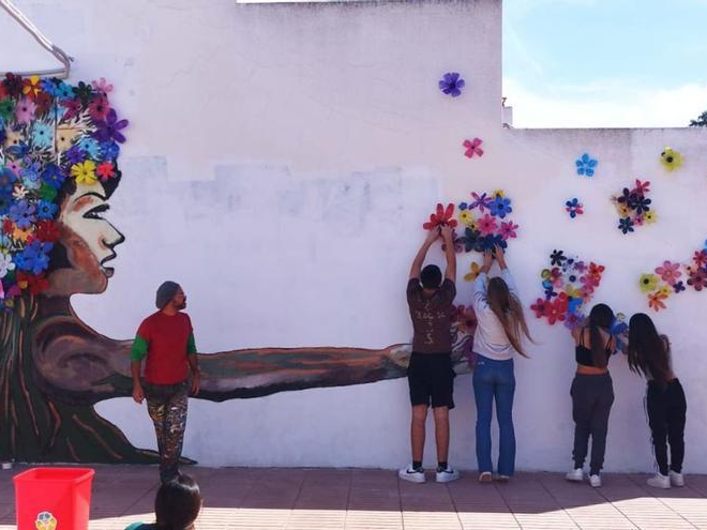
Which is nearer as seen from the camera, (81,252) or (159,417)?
(159,417)

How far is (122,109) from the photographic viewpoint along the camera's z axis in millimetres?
7999

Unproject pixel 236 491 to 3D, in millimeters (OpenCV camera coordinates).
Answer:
(-931, 1802, 6984)

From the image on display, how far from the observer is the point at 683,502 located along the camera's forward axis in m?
6.79

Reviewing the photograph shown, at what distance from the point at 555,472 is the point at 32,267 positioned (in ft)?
16.2

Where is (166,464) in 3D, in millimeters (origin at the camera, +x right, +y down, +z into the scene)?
(-1440, 1535, 6767)

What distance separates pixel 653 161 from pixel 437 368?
103 inches

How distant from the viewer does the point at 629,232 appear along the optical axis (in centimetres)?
770

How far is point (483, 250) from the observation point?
771cm

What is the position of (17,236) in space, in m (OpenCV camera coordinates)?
(-3.03, -0.26, 7.89)

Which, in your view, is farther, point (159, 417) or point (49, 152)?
point (49, 152)

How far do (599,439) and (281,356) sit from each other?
2.77 m

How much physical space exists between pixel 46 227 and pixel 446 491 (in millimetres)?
4177

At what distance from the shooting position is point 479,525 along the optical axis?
242 inches

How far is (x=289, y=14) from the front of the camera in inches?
311

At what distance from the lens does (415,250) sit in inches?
305

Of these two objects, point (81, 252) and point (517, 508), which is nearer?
point (517, 508)

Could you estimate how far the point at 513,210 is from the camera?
304 inches

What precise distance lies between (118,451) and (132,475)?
0.41 meters

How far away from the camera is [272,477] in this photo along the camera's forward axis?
24.5 feet

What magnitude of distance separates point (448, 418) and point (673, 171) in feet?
9.48
